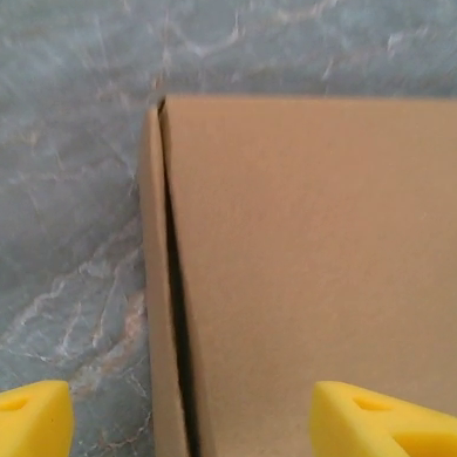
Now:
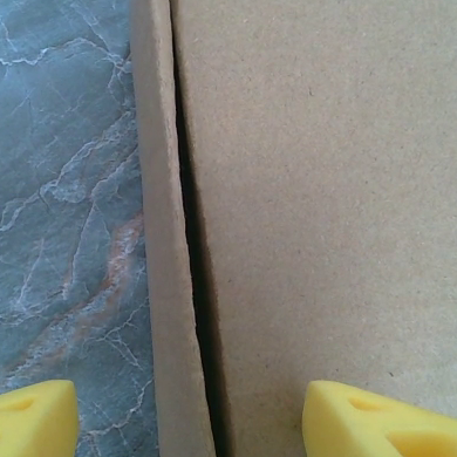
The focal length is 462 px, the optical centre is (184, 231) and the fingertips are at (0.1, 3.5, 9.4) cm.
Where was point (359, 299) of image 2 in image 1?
[304, 356]
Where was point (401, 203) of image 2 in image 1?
[331, 287]
